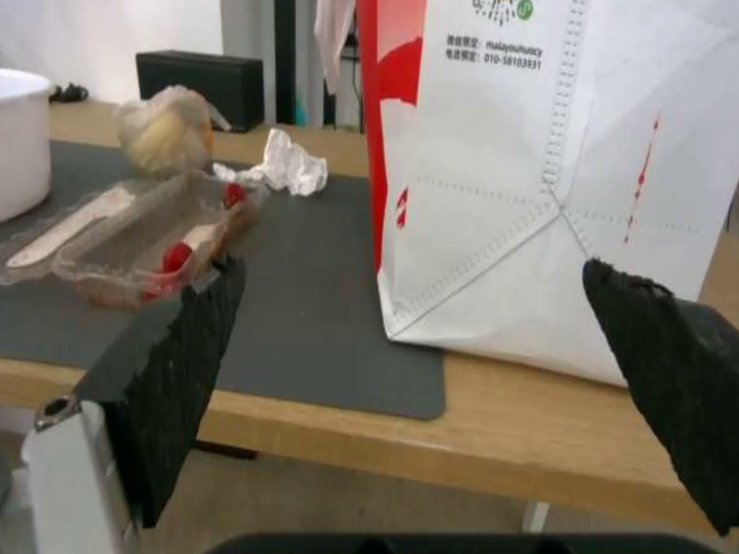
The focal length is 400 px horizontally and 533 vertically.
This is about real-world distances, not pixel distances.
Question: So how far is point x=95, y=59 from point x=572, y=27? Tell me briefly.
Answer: 101.8 centimeters

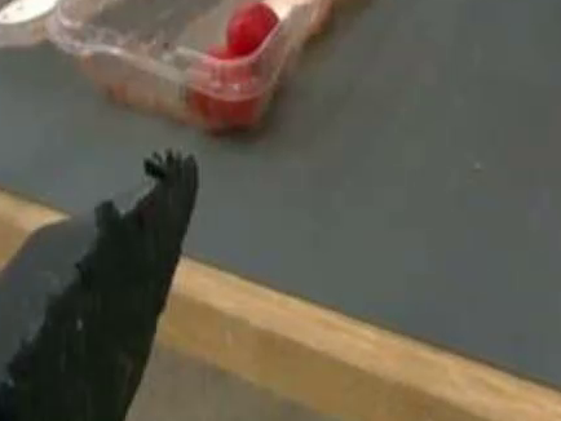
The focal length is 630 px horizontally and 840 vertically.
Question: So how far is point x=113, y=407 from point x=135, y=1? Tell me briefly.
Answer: 24.1 centimeters

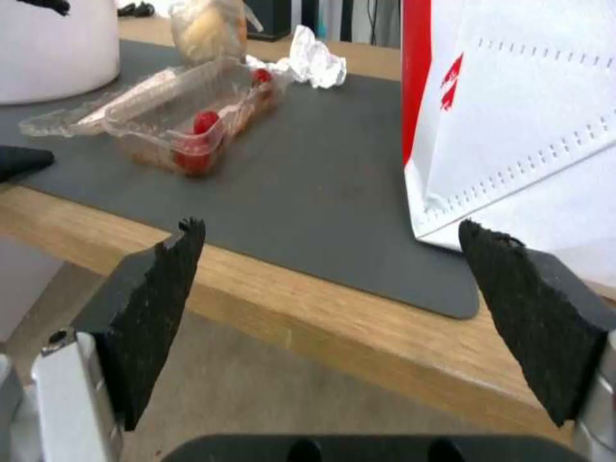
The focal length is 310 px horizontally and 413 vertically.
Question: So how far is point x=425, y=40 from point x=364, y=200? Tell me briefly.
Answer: 9.3 centimeters

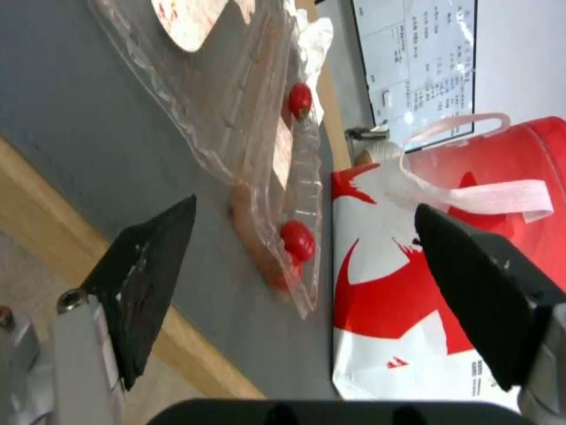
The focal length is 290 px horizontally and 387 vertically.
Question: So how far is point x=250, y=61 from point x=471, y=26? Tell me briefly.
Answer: 295.3 centimeters

